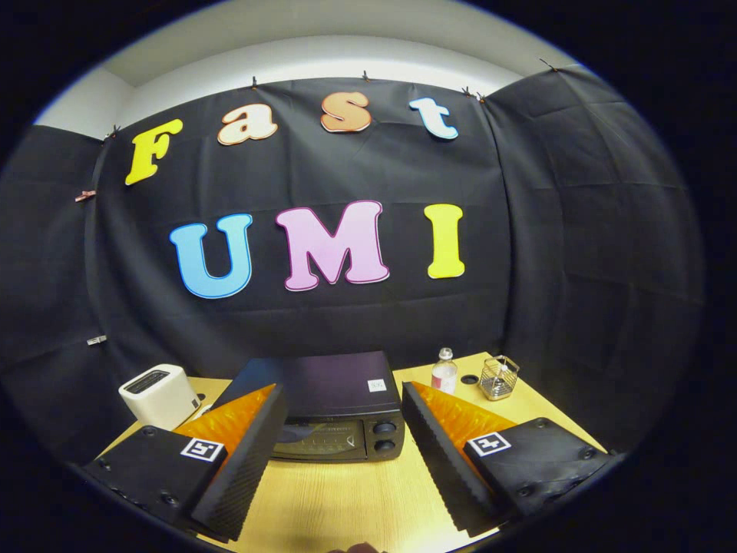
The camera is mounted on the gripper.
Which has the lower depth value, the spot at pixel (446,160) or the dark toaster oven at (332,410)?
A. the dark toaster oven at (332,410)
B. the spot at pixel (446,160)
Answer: A.
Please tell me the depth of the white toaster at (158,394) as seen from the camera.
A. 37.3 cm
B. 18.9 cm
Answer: A.
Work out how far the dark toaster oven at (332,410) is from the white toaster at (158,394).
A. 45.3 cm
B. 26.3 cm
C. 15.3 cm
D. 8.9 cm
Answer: A.
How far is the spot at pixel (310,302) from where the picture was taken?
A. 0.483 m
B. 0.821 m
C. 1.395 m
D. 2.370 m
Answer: B.
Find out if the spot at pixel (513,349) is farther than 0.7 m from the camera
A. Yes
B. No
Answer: A.
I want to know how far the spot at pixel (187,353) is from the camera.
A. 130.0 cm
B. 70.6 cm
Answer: B.
